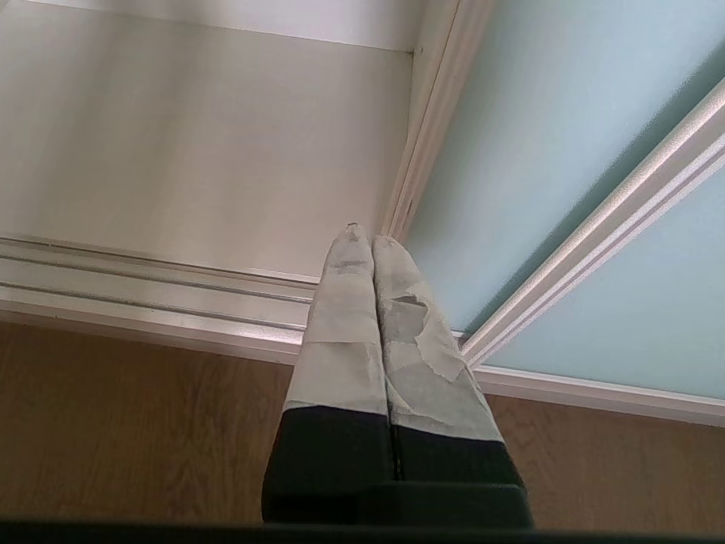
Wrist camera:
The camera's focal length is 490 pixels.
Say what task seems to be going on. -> Possibly opening or closing a sliding door
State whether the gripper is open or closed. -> Closed
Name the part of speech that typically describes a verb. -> An adverb
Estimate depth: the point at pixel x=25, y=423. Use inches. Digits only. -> 23.6
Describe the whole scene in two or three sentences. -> A gripper with two fingers wrapped in worn, pale tape points toward a whitish cabinet or closet with a bare interior. Pale blue panels with light frames stand on the right, and grooved rails run along the bottom edge of the opening. A brown wood-look surface lies in front.
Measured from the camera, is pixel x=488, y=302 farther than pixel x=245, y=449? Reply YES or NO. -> NO
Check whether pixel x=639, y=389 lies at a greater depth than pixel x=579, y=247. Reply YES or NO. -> YES
